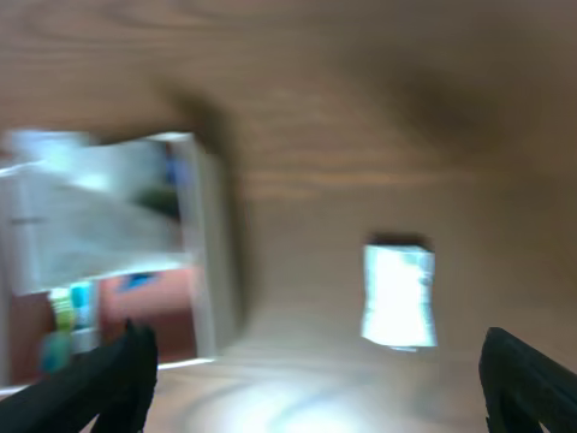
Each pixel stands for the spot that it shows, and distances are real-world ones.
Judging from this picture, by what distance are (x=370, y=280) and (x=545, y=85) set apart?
0.884ft

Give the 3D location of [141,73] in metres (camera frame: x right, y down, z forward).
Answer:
(-0.169, -0.165, 0.461)

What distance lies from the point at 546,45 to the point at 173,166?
393 mm

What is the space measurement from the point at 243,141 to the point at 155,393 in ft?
0.904

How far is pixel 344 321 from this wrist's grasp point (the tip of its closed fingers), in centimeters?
29.9

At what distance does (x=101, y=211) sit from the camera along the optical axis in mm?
349

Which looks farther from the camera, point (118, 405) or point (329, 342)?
point (329, 342)

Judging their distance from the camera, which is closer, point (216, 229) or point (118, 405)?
point (118, 405)

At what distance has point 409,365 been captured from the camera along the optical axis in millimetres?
364

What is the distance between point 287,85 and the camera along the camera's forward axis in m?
0.427

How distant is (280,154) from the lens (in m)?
0.417

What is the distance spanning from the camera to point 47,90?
0.478 m

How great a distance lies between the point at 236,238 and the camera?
0.413 m

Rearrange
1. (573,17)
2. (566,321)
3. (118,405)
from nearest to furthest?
(118,405)
(566,321)
(573,17)

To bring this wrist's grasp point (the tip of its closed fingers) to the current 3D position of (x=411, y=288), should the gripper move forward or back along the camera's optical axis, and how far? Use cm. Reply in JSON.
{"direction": "forward", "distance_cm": 25.1}

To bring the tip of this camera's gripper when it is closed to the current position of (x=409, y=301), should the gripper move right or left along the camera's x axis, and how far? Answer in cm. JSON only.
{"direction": "right", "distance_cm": 10.2}

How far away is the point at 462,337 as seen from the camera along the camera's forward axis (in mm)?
359

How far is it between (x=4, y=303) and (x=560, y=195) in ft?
1.737

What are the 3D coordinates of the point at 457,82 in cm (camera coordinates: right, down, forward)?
(17.7, -14.0, 39.5)

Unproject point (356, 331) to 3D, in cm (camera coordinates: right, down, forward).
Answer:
(6.7, 11.2, 37.8)

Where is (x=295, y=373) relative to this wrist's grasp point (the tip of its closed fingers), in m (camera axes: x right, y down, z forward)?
(0.000, 0.119, 0.288)

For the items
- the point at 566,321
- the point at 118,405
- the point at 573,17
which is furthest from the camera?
the point at 573,17

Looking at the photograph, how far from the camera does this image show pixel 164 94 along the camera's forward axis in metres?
0.452

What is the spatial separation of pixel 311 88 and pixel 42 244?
0.978 ft

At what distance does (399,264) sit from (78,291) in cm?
32.2

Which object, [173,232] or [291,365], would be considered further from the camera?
[291,365]

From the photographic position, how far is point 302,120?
0.418 metres
